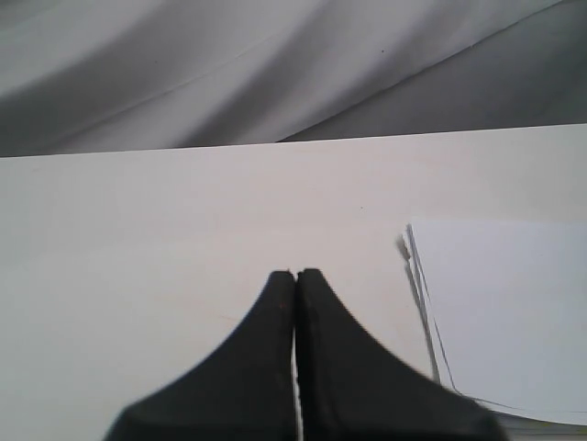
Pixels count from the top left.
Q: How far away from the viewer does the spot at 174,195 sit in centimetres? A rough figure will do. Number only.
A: 59
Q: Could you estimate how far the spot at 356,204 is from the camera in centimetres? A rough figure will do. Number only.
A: 54
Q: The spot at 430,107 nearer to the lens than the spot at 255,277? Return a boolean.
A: False
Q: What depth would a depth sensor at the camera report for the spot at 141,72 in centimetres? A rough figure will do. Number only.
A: 87
